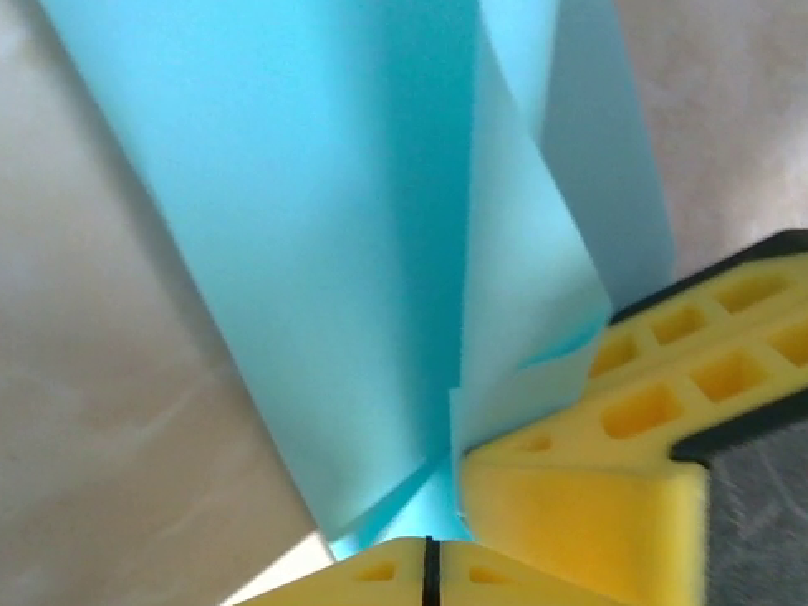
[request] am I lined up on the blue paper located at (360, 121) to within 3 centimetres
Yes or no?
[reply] No.
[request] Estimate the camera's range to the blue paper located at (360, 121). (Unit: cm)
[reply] The blue paper located at (360, 121) is at a depth of 9.8 centimetres.
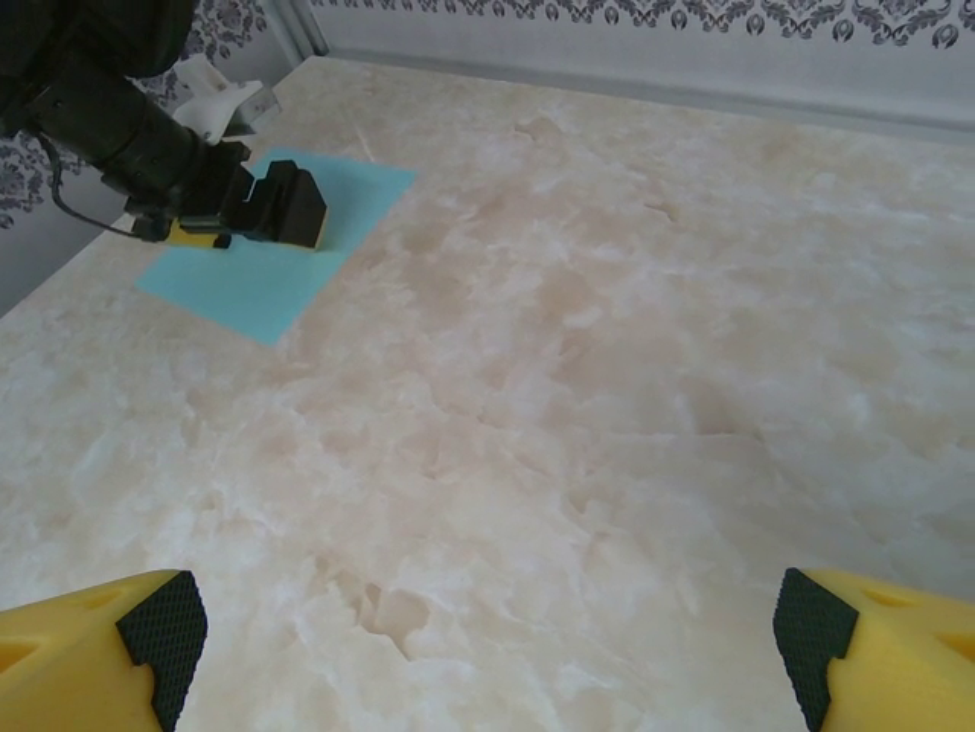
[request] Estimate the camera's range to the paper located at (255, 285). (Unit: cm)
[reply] The paper located at (255, 285) is at a depth of 48.6 centimetres.
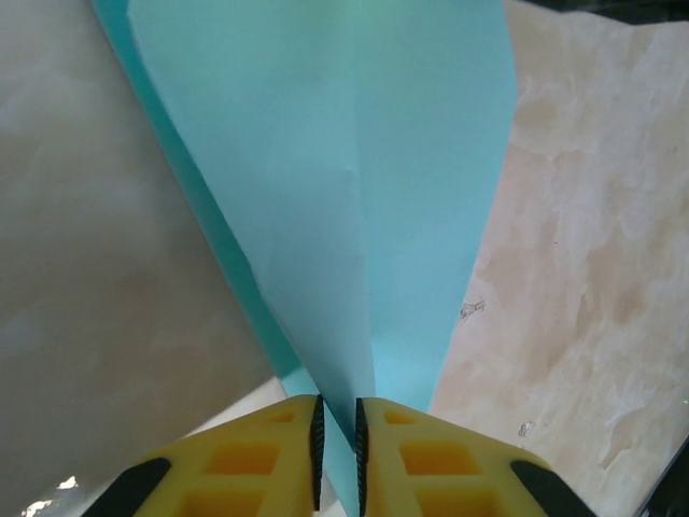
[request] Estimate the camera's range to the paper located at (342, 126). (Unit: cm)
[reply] The paper located at (342, 126) is at a depth of 10.0 centimetres.
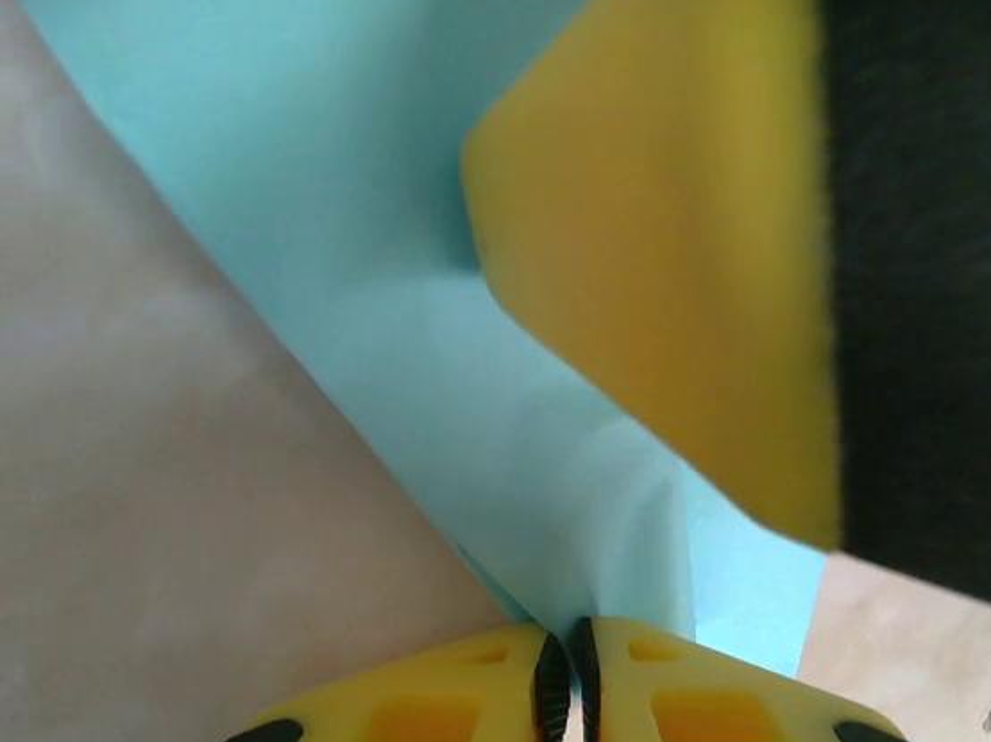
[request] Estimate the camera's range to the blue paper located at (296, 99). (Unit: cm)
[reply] The blue paper located at (296, 99) is at a depth of 6.6 centimetres.
